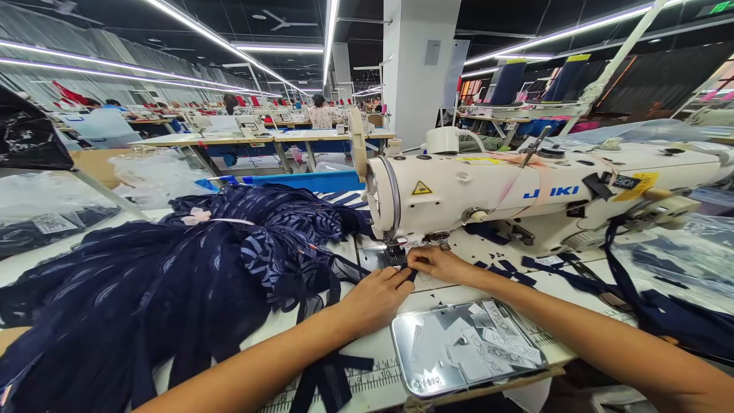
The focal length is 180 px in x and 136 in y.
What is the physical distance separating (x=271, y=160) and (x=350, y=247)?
2458 millimetres

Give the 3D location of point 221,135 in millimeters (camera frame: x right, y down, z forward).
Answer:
(-1511, -921, 1779)

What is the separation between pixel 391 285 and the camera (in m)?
0.250

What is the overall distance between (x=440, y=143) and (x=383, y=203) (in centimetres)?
14.1

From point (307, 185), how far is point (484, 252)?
70.1 cm

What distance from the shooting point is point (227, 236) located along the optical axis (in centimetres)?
30.1

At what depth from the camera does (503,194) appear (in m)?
0.191

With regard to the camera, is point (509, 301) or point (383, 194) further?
point (509, 301)

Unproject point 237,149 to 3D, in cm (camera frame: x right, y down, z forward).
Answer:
(-132.8, -72.8, 174.0)

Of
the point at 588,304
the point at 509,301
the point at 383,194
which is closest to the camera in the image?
the point at 383,194

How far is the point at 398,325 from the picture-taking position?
0.245 metres

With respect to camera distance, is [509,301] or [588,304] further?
[588,304]

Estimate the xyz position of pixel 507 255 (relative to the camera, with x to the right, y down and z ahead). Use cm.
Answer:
(25.6, 12.5, 35.3)

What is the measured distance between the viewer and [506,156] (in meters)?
0.229

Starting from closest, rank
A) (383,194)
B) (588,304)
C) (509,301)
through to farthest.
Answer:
(383,194)
(509,301)
(588,304)

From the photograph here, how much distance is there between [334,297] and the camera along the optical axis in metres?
0.250

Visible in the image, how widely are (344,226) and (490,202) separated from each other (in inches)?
11.96

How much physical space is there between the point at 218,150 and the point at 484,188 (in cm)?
232.1

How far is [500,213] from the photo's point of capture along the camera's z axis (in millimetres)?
231

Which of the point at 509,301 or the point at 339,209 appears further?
the point at 339,209

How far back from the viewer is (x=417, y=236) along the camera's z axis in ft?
0.772

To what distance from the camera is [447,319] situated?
0.249 m

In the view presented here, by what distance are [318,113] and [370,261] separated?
312.7 centimetres
